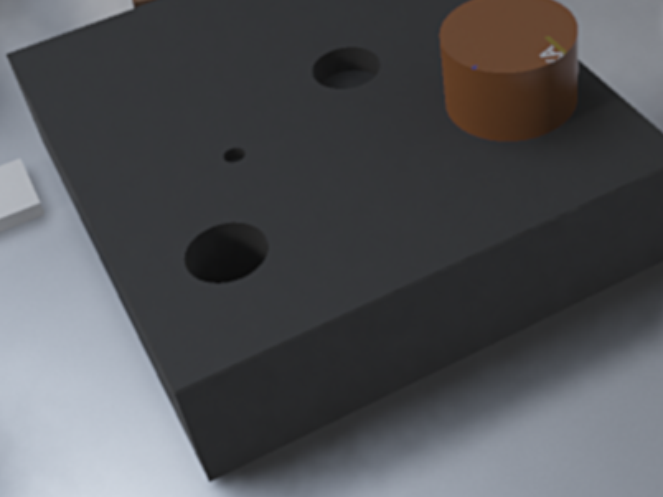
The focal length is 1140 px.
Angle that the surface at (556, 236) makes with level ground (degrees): 90
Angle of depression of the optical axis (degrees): 45
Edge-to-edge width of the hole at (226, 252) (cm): 2
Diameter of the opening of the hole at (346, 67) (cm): 2
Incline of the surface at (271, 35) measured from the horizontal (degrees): 0
